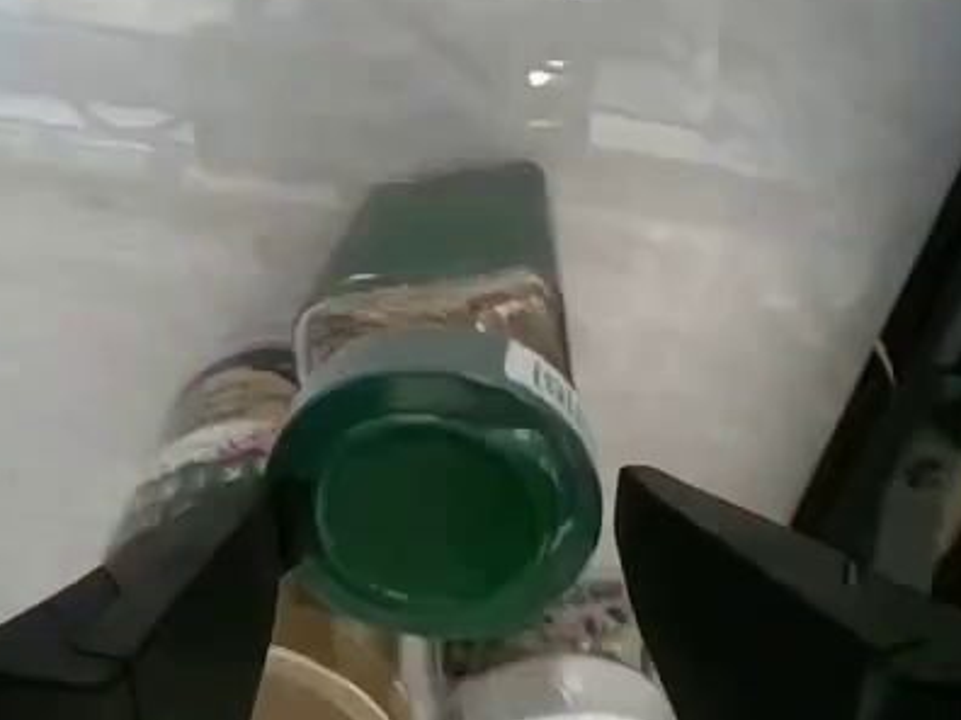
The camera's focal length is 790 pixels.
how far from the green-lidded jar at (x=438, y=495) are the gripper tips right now Looks like 1.5 centimeters.
